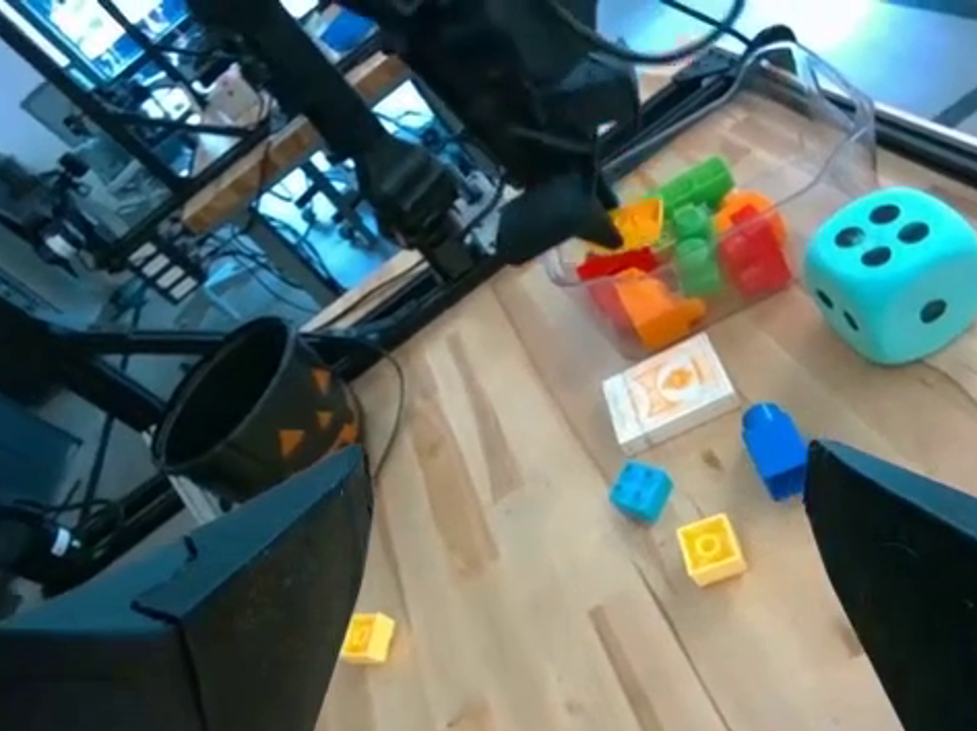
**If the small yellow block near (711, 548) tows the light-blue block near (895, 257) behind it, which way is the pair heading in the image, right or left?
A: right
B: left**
B

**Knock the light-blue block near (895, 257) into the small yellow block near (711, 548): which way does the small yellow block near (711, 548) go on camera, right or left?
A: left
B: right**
A

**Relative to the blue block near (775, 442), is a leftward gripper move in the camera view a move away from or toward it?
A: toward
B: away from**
B

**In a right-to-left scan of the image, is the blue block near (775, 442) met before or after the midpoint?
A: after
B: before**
B

